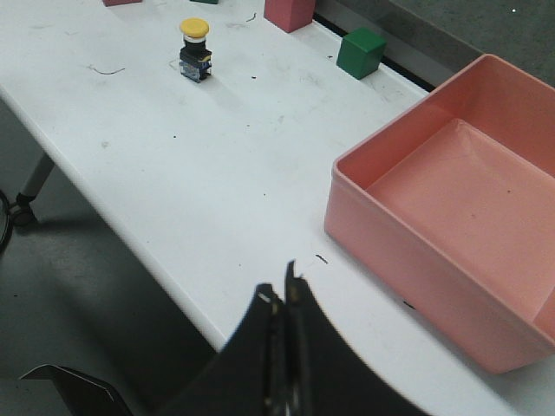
Question: which is deeper the surface at (389, 196) or the surface at (395, 232)
Reply in plain English.
Answer: Checking the surface at (389, 196) against the surface at (395, 232), the farther from the camera turns out to be the surface at (389, 196).

Question: Would you say the surface at (22, 224) is behind the surface at (513, 292), depth-wise, from the camera's view? Reply YES or NO.
Answer: YES

Question: what depth is the surface at (435, 108) at
Reply in plain English.
Answer: From the lens, the surface at (435, 108) is about 517 millimetres away.

